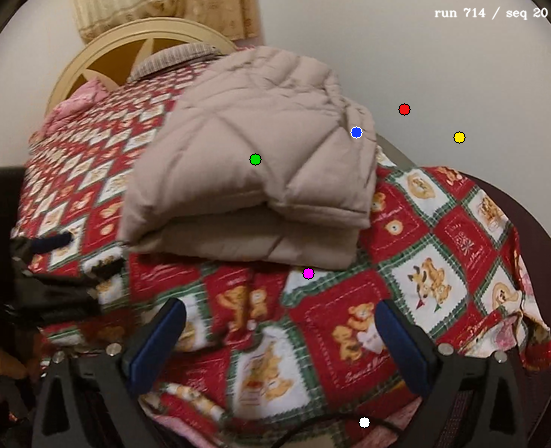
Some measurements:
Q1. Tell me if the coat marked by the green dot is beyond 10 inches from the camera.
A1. No.

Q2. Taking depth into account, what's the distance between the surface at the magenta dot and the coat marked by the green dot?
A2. The vector from the surface at the magenta dot to the coat marked by the green dot has a length of 4.3 inches.

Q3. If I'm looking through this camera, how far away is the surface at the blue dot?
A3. The camera sees the surface at the blue dot at a depth of 8.2 inches.

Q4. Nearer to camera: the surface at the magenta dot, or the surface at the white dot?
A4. For the surface at the magenta dot versus the surface at the white dot, closer to the camera is the surface at the white dot.

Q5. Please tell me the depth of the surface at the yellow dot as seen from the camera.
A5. In this image, the depth of the surface at the yellow dot is roughly 28.8 inches.

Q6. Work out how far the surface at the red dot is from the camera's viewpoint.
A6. From the viewpoint of this photo, the surface at the red dot is 39.5 inches away.

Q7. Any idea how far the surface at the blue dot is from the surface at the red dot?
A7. Going straight from the surface at the blue dot to the surface at the red dot covers 45.0 inches.

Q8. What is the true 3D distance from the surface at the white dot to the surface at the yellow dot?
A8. The surface at the white dot and the surface at the yellow dot are 44.1 inches apart.

